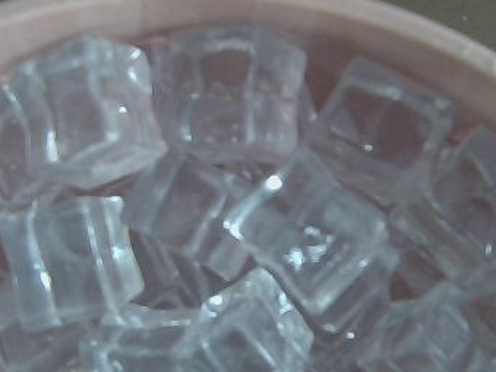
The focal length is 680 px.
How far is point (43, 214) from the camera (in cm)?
14.0
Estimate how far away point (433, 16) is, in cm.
20.1
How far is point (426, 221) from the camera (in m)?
0.14
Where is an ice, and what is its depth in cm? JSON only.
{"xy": [230, 81], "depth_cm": 13.2}
